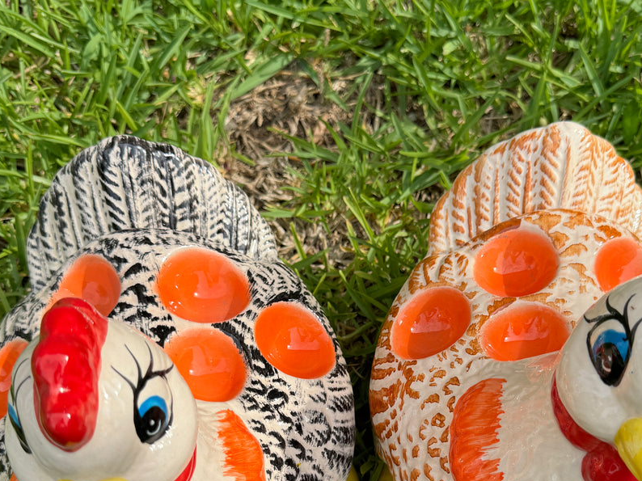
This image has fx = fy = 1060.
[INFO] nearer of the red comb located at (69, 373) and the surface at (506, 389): The red comb located at (69, 373)
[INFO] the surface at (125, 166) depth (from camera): 60.5 centimetres
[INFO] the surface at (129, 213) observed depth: 61.3 centimetres
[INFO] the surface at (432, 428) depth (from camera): 55.1 centimetres
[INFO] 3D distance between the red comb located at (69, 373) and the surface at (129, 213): 21.8 centimetres
